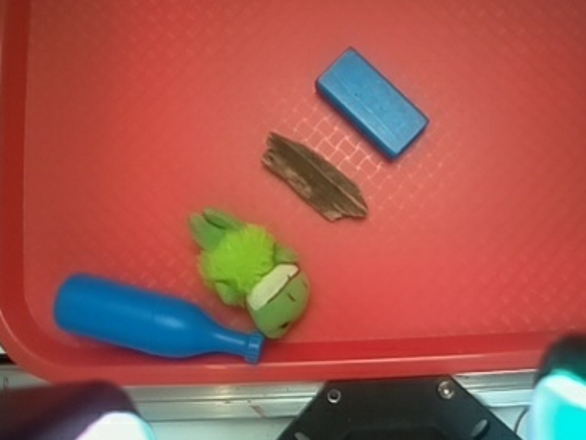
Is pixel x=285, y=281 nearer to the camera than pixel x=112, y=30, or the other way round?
Pixel x=285, y=281
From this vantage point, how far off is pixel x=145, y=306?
264 mm
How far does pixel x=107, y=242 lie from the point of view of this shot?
298 mm
